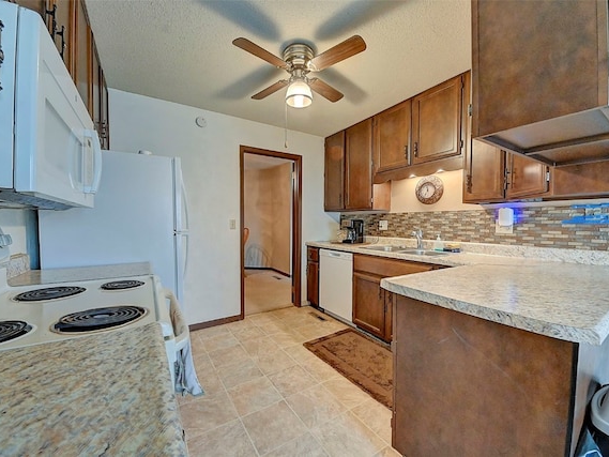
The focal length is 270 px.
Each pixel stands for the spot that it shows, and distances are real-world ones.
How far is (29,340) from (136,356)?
35 cm

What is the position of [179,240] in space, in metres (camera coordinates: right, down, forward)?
(-0.87, 0.08, 1.85)

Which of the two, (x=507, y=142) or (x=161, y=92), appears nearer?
(x=507, y=142)

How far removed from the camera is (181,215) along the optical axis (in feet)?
6.24

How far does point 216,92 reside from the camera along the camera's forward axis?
242 centimetres

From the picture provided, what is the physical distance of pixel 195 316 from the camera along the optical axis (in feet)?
9.18

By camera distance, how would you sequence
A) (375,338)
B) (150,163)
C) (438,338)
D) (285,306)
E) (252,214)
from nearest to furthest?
(438,338) → (150,163) → (375,338) → (285,306) → (252,214)

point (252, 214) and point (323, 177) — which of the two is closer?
point (323, 177)

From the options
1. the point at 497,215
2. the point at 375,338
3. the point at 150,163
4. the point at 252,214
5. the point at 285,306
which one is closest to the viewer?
the point at 150,163

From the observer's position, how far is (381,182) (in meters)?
2.95

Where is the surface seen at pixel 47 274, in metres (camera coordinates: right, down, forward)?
(-1.36, 0.24, 1.41)

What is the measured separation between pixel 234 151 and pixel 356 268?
185 cm

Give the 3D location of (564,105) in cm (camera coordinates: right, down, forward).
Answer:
(77, -36, 80)

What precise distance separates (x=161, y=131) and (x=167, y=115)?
0.18m

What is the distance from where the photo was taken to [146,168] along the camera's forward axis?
1765 mm

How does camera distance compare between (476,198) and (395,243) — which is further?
(395,243)

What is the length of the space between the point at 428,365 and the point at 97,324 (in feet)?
3.80

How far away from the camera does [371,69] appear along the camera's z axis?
2029 millimetres

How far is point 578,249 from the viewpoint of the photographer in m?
1.76

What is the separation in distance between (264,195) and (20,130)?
573cm

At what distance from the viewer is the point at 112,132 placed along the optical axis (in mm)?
2422

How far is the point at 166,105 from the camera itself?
8.62ft

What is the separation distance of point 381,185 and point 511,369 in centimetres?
237
